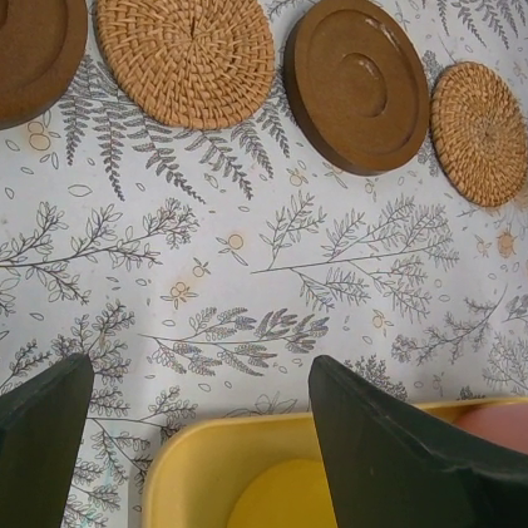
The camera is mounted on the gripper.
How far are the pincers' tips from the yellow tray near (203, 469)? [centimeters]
10.5 cm
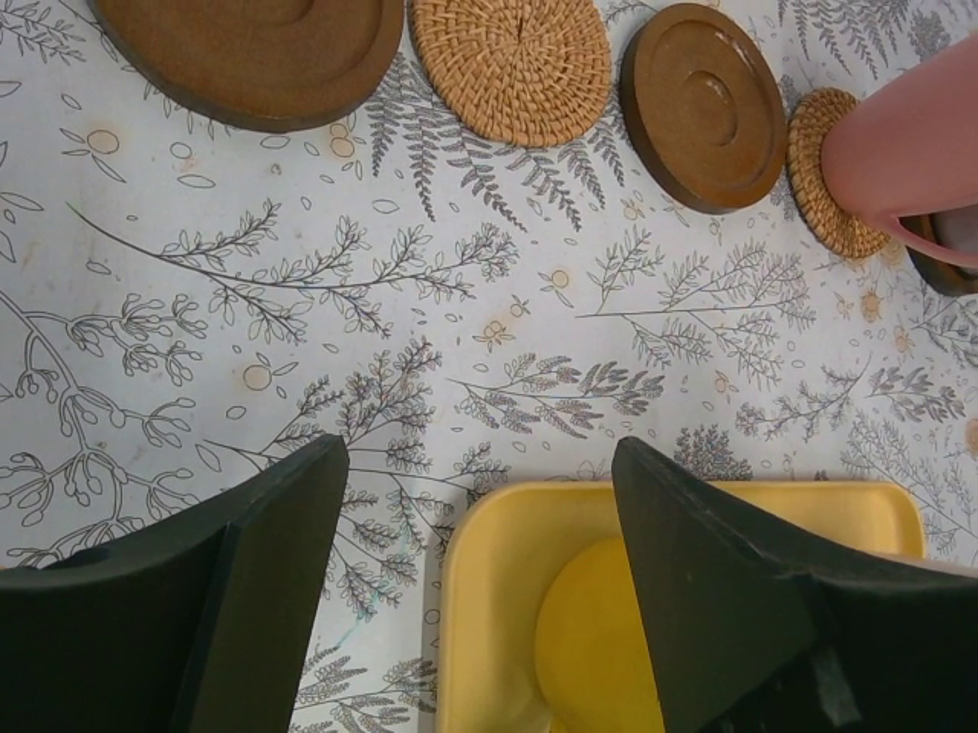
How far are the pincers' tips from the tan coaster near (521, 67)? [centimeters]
18.9 cm
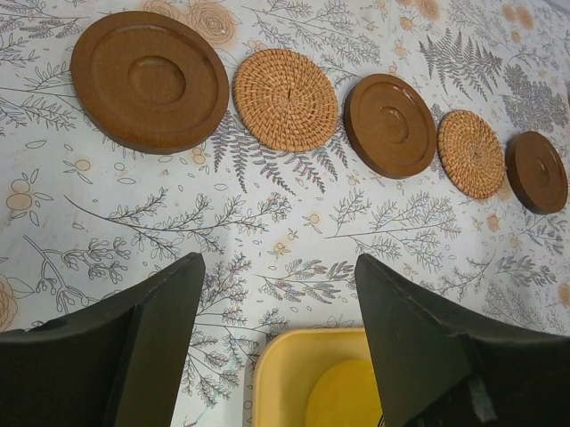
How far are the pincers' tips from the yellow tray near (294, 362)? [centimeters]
14.1 cm
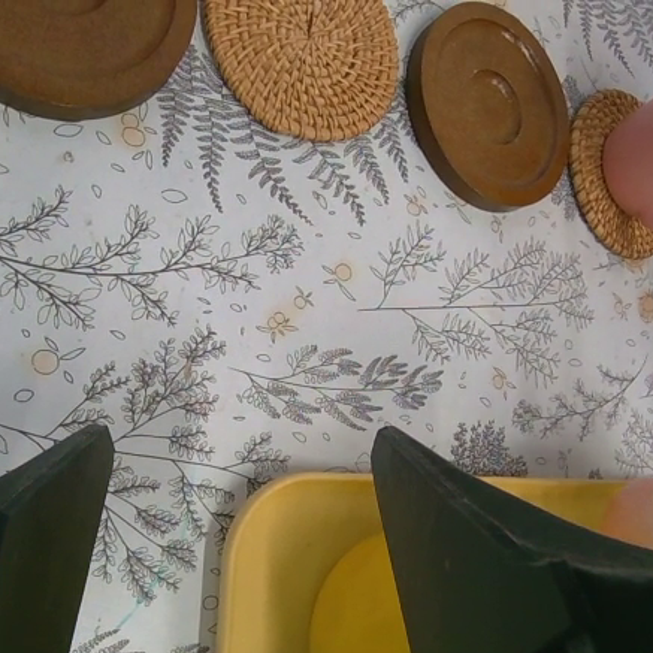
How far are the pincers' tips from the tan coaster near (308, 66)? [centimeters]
18.7 cm
